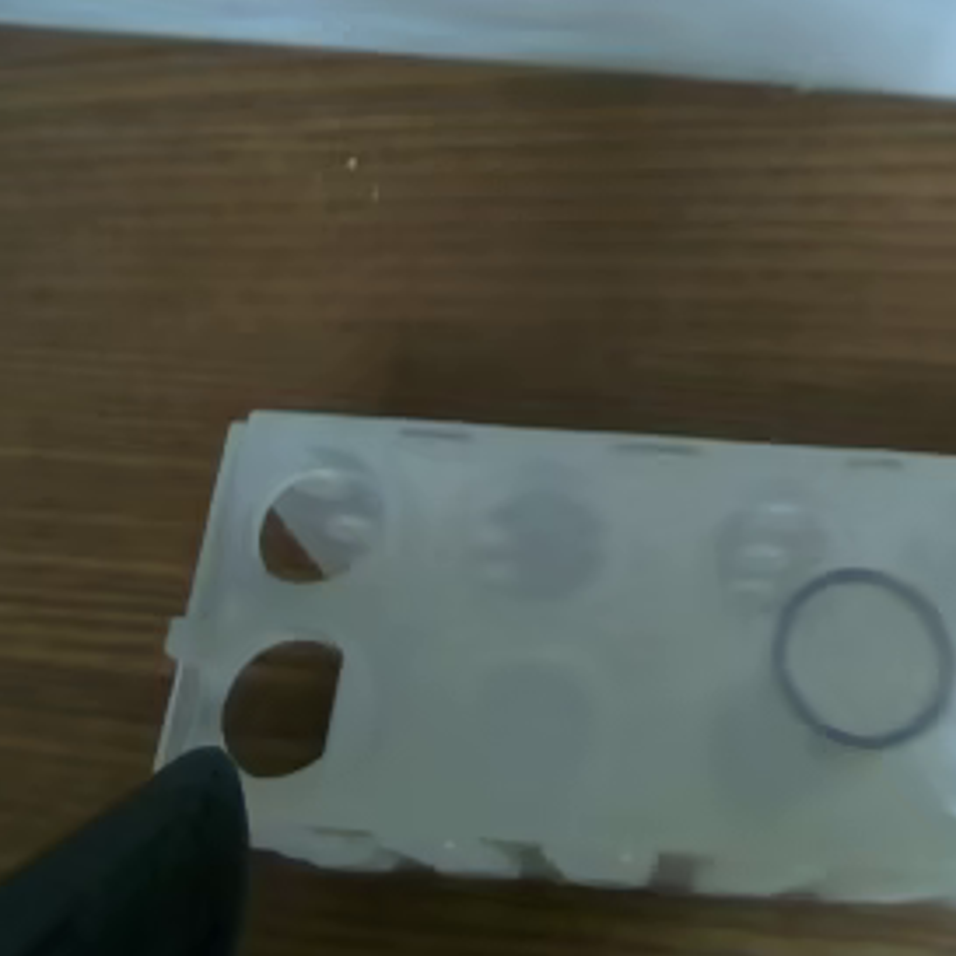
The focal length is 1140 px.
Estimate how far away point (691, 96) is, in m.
0.30
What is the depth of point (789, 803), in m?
0.14
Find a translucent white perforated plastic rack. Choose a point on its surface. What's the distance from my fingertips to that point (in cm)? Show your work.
Where the fingertips would meet: at (638, 825), depth ≈ 9.7 cm
Translucent white perforated plastic rack: at (569, 740), depth ≈ 14.5 cm
Ahead = object depth - fingertip depth = 14.5 - 9.7 = 4.8 cm
Right of the fingertips ≈ -0.9 cm
Down from the fingertips ≈ 0.7 cm
Distance = √(ahead² + right² + down²) = √(4.8² + (-0.9)² + 0.7²) = 4.9 cm
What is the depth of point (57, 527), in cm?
24.7
